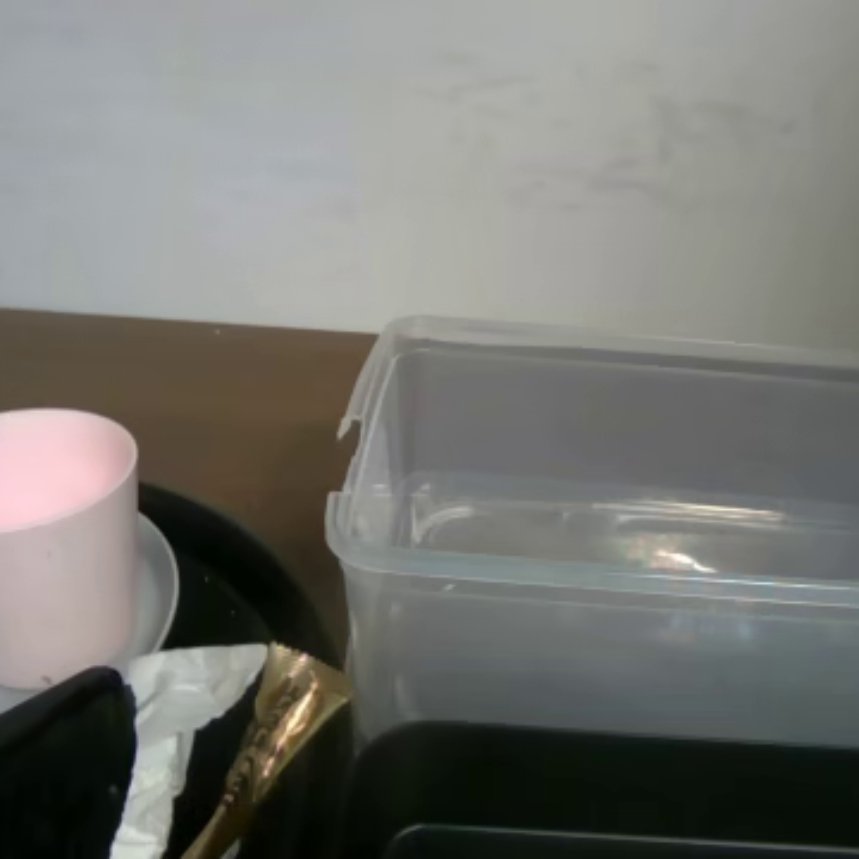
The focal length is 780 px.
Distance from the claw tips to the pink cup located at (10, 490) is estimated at 27.1 centimetres.
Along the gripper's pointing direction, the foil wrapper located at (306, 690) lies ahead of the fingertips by 11.9 centimetres.
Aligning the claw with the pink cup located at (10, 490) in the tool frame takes 18.7 centimetres left and 7.2 centimetres down.
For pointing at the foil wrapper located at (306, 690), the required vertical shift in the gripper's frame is down.
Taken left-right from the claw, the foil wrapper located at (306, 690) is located 6.3 centimetres left.
